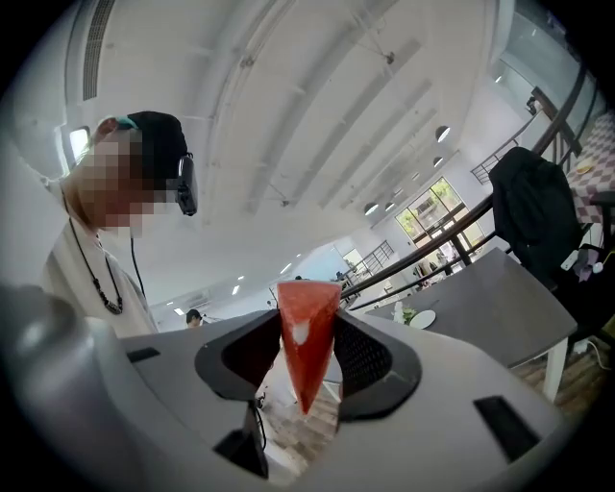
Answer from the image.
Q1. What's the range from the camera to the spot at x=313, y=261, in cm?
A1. 649.8 cm

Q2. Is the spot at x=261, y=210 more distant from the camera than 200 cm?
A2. yes

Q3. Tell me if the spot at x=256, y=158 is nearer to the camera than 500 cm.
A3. yes

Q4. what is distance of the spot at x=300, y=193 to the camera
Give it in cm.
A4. 410.3 cm

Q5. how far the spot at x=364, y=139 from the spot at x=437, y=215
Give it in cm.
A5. 525.4 cm

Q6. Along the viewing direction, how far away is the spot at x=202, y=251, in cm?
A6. 245.9 cm

